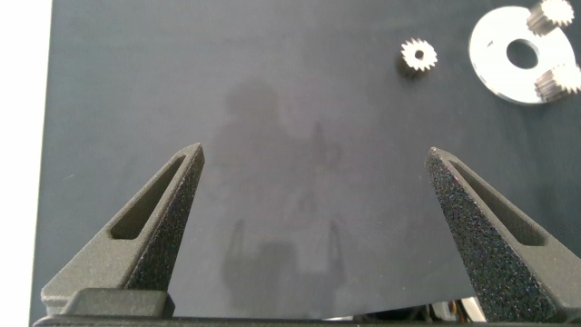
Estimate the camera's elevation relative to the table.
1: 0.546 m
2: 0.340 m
2
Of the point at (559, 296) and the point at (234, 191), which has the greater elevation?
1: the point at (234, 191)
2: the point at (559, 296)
2
